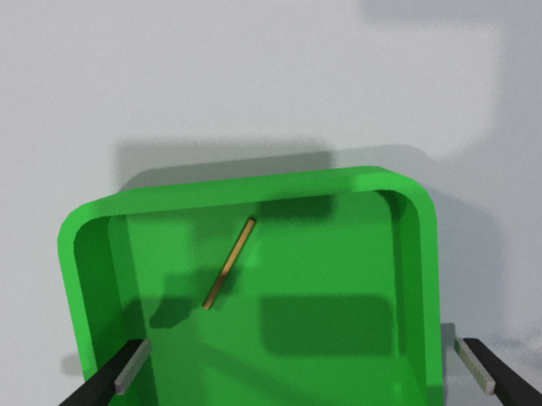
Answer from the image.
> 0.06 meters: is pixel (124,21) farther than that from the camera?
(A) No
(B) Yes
B
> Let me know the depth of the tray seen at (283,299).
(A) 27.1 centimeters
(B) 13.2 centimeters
B
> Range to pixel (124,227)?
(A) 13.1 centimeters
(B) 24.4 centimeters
A
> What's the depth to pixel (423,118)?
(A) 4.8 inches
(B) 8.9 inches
A
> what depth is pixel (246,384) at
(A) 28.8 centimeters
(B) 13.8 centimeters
B
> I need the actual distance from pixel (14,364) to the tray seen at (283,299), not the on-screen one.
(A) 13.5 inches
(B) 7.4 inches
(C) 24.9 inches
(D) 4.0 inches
D
